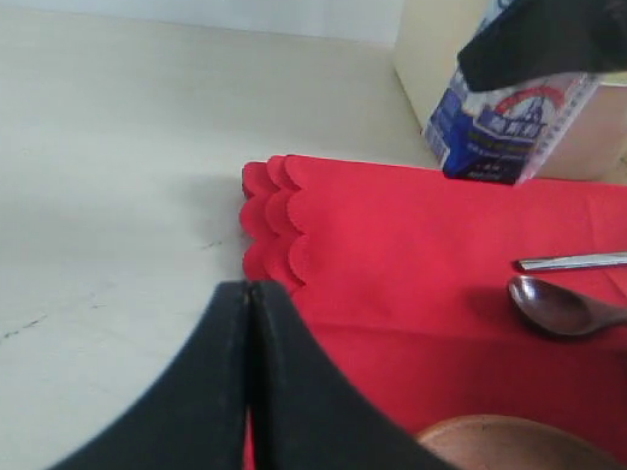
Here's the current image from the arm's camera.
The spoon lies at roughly 13.6in from the camera.
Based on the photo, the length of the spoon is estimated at 2.3in.
